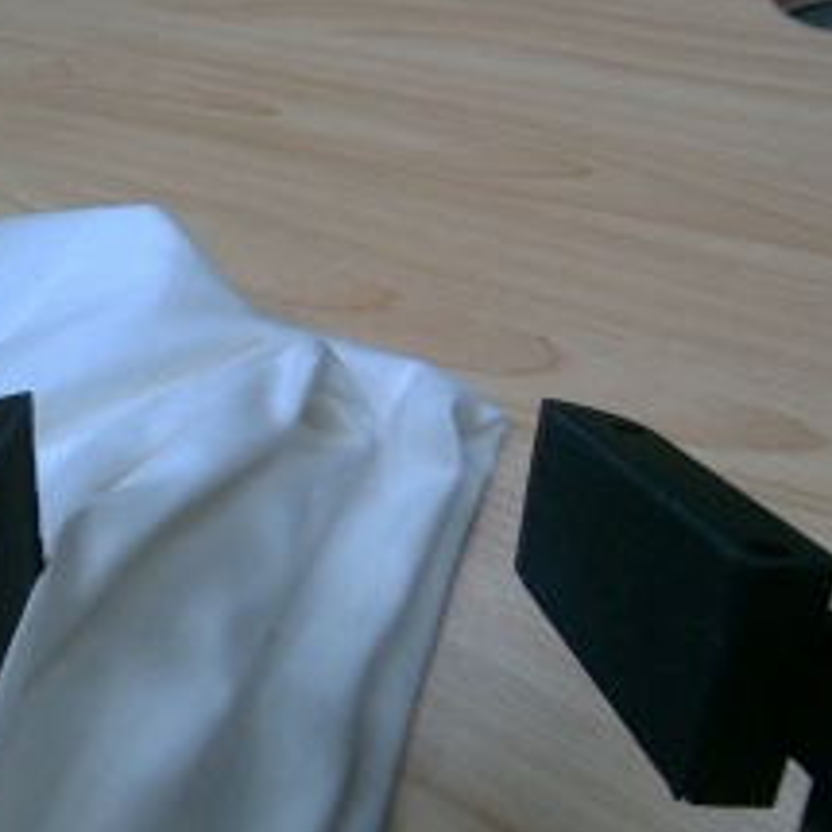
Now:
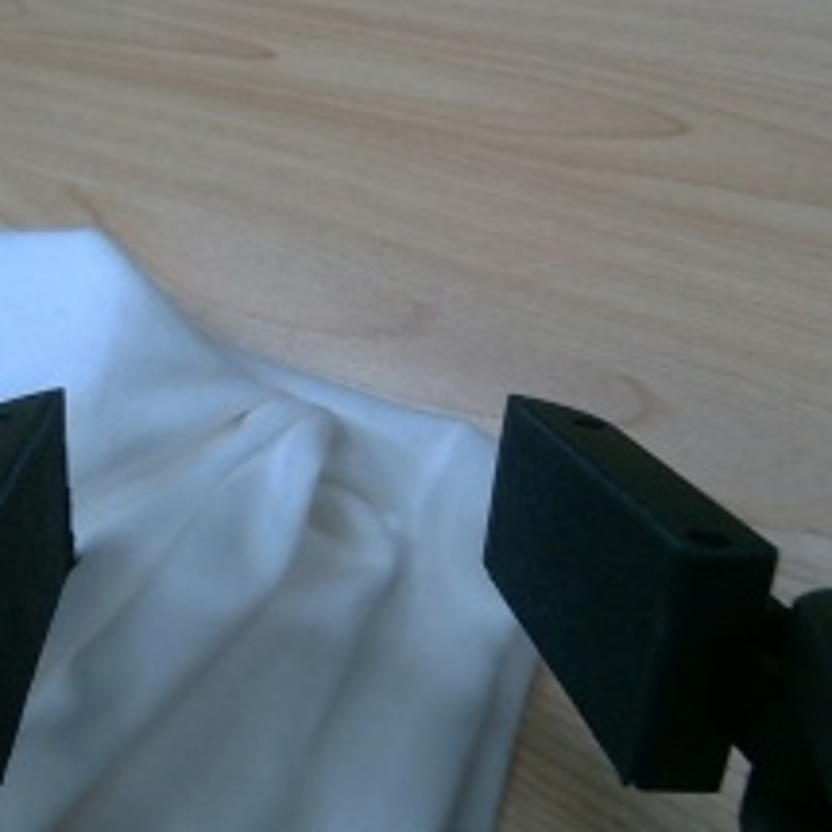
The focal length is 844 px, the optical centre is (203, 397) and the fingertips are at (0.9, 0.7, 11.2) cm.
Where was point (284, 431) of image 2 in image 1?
[291, 345]
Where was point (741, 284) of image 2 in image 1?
[624, 277]
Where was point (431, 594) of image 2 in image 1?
[394, 478]
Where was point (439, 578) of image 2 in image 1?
[400, 465]
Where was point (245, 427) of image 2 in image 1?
[260, 345]
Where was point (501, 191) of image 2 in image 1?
[451, 212]
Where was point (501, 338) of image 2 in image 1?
[449, 312]
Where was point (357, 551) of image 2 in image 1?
[341, 436]
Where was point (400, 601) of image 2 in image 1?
[370, 479]
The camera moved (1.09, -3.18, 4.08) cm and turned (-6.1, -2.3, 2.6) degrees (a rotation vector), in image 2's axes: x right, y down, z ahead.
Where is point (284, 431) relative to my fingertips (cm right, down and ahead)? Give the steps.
In image 1: (291, 345)
Lens distortion: small
Without the rotation = (291, 345) rotated by (6.1, 2.3, -2.6) degrees = (322, 249)
Parallax in y = 249 − 431 = -182 px
Pixels from centre = 249 − 397 = -148 px
Depth = (focal length × move down − pixels from centre × move ahead) / parallax = (844 × (-3.18) − (-148) × 4.08) / (-182) = (-2683.92 − (-603.84)) / (-182) = -2080.08 / (-182) = 11.4 cm
Right of the camera = (x − centre x) × depth / focal length = (284 − 203) × 11.4 / 844 = 1.1 cm
Down from the camera = (y − centre y) × depth / focal length = (431 − 397) × 11.4 / 844 = 0.5 cm
Offset = (right, down, depth) − fingertips = (1.1, 0.5, 11.4) − (0.9, 0.7, 11.2) = (0.2, -0.2, 0.2) cm
Would closing now pinch that exact spot? yes
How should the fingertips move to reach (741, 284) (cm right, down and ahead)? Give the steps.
In image 1: (624, 277)
Lens distortion: small
Without the rotation = (624, 277) rotated by (6.1, 2.3, -2.6) degrees = (669, 159)
Parallax in y = 159 − 284 = -125 px
Pixels from centre = 159 − 397 = -238 px
Depth = (focal length × move down − pixels from centre × move ahead) / parallax = (844 × (-3.18) − (-238) × 4.08) / (-125) = (-2683.92 − (-971.04)) / (-125) = -1712.88 / (-125) = 13.7 cm
Right of the camera = (x − centre x) × depth / focal length = (741 − 203) × 13.7 / 844 = 8.7 cm
Down from the camera = (y − centre y) × depth / focal length = (284 − 397) × 13.7 / 844 = -1.8 cm
Offset = (right, down, depth) − fingertips = (8.7, -1.8, 13.7) − (0.9, 0.7, 11.2) = (7.8, -2.5, 2.5) cm
Would closing now pinch that exact spot? no
